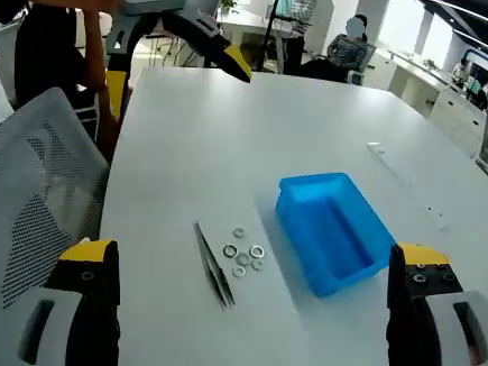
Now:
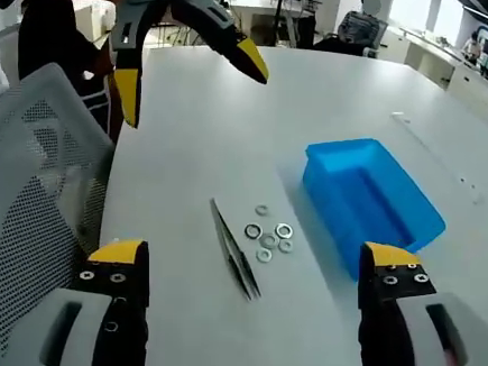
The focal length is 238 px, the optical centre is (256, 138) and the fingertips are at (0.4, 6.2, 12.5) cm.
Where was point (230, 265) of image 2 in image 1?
[209, 278]
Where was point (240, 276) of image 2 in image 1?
[218, 288]
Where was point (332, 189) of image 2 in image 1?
[301, 218]
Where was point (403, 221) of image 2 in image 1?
[364, 248]
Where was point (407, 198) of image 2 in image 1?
[369, 228]
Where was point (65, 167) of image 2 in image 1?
[66, 188]
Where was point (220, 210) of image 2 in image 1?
[203, 232]
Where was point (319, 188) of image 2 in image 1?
[290, 216]
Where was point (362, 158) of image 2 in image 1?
[331, 190]
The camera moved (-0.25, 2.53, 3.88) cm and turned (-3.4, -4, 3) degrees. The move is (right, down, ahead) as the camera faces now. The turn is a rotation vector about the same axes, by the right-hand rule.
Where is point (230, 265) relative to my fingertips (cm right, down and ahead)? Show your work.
Match in image 1: (209, 278)
Lens distortion: too large to triangulate
Depth by eye ≈ 20.2 cm
Right of the camera ≈ -2.5 cm
Down from the camera ≈ 12.0 cm
From the fingertips = (right, down, depth) - fingertips = (-2.5, 12.0, 20.2) - (0.4, 6.2, 12.5) = (-2.9, 5.8, 7.7) cm
Between the fingers? no
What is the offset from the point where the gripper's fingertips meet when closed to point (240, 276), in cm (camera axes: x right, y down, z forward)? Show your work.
Match in image 1: (218, 288)
Lens distortion: too large to triangulate
Depth by eye ≈ 19.4 cm
Right of the camera ≈ -1.4 cm
Down from the camera ≈ 12.8 cm
From the fingertips = (right, down, depth) - fingertips = (-1.4, 12.8, 19.4) - (0.4, 6.2, 12.5) = (-1.8, 6.6, 6.9) cm
Between the fingers? no
